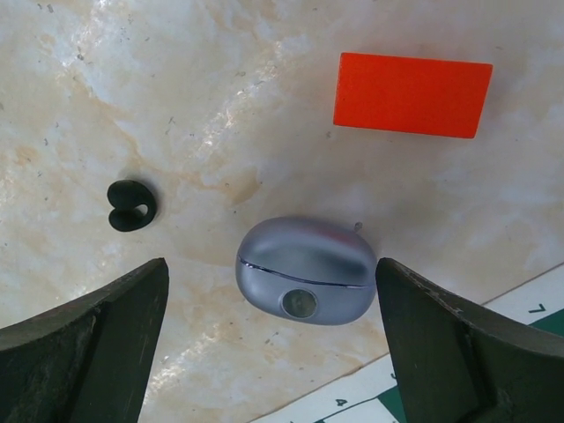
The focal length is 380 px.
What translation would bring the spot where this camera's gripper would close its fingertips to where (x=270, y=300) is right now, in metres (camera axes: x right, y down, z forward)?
(-0.001, 0.017, 0.016)

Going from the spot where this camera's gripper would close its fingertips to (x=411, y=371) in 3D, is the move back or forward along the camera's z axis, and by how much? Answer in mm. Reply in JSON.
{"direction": "back", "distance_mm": 39}

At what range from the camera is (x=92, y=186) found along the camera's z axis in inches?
7.56

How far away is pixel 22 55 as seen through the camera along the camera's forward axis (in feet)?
0.570

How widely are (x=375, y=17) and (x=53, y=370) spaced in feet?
0.496

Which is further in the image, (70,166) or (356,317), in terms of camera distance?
(70,166)

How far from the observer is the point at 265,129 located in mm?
168

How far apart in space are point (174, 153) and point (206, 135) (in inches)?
0.73

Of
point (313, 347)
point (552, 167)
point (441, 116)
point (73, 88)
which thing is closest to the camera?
point (441, 116)

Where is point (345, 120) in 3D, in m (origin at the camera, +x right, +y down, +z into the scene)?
(0.023, -0.033, 0.137)

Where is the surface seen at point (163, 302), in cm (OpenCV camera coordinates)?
(-4.4, 3.4, 14.1)

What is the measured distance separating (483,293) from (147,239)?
6.60 inches

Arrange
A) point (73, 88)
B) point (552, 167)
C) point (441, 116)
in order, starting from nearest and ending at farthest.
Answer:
point (441, 116) < point (552, 167) < point (73, 88)

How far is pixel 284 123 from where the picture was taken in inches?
6.53

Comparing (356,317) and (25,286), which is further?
(25,286)

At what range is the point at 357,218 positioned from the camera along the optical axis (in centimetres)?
17.5

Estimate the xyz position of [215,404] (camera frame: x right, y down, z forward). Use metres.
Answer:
(-0.041, 0.118, 0.232)

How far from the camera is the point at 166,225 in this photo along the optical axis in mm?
193

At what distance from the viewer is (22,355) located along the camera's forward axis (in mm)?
63

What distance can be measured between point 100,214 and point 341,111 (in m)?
0.135

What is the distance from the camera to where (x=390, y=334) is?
129 mm

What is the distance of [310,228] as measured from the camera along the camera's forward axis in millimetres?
160

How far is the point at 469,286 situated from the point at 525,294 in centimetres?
2.5

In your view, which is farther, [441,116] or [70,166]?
[70,166]

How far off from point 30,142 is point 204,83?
98mm

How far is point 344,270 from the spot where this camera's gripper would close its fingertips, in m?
0.030

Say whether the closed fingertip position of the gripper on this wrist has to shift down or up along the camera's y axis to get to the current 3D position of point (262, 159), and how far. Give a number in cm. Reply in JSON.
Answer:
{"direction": "up", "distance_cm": 4.5}
